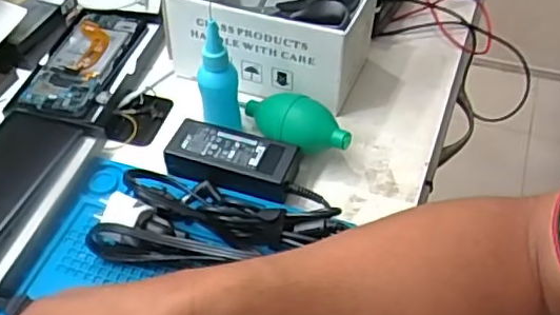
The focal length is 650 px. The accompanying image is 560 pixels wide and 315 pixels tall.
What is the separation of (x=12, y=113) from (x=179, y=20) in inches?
7.12

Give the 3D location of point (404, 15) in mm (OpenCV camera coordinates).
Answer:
(133, -153, 707)

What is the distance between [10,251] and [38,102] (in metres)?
0.17

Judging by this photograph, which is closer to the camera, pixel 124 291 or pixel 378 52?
pixel 124 291

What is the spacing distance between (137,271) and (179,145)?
0.371 ft

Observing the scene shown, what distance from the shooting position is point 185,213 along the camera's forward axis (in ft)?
1.65

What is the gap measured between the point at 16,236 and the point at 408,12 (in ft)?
1.51

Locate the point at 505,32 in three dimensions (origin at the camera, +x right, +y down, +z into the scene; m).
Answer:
(0.565, -0.315, 1.671)

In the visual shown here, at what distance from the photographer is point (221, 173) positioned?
21.12 inches

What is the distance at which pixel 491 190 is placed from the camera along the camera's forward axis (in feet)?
5.35

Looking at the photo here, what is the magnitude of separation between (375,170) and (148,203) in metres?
0.20

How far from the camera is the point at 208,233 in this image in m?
0.51

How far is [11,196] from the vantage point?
516mm

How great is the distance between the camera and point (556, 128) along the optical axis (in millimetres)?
1605

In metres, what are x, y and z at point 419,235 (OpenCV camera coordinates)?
(0.087, 0.049, 0.414)

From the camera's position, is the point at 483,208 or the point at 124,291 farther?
the point at 483,208

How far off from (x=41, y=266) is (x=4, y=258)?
0.03 m

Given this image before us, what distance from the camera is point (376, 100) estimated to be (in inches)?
24.64

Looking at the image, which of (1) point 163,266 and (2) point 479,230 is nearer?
(2) point 479,230

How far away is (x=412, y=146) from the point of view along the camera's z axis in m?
0.59

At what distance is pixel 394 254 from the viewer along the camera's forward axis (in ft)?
1.32

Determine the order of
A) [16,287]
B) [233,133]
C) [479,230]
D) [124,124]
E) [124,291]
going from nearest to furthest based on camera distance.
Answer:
1. [124,291]
2. [479,230]
3. [16,287]
4. [233,133]
5. [124,124]

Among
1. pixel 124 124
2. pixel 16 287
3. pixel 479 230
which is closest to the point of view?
pixel 479 230
